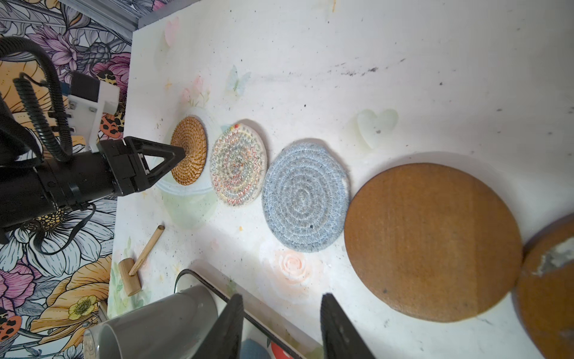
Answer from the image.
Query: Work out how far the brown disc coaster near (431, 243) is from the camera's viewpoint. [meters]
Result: ~0.148 m
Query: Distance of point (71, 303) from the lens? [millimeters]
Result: ~547 mm
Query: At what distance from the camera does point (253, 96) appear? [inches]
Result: ~10.3 in
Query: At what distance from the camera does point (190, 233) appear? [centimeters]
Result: ~33.9 cm
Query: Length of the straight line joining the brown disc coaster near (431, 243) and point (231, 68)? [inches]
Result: ~11.9 in
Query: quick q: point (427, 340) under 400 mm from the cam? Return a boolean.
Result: true
